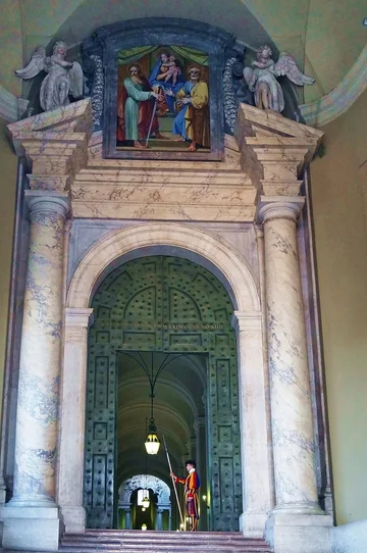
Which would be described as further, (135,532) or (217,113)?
(217,113)

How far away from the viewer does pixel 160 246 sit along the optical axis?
452 inches

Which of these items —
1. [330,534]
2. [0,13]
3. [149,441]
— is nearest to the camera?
[330,534]

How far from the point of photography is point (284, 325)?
33.8 ft

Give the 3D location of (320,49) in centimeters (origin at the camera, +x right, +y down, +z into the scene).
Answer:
(193, -319, 1175)

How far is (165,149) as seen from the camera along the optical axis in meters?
11.8

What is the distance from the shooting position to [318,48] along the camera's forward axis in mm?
11769

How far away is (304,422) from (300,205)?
2.85m

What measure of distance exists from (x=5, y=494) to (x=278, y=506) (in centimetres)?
317

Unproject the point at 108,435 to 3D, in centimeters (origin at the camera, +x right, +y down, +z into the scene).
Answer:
(-98, 207, 1088)

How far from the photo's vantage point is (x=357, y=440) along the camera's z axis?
10.1 meters

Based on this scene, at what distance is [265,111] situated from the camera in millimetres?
11081

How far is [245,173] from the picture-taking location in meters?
11.6

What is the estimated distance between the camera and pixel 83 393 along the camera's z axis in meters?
10.6

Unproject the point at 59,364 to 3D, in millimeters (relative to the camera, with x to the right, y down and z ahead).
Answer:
(-1511, 1076, 10173)

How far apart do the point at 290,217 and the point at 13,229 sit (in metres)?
3.59

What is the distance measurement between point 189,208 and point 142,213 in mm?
649

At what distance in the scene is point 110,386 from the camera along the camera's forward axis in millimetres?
11116

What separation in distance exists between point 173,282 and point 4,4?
14.4 feet

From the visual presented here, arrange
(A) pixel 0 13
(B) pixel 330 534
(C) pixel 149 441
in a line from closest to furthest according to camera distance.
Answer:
(B) pixel 330 534 → (A) pixel 0 13 → (C) pixel 149 441

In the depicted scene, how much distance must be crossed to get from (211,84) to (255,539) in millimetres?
6361

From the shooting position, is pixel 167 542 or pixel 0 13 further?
pixel 0 13

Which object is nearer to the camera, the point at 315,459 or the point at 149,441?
the point at 315,459
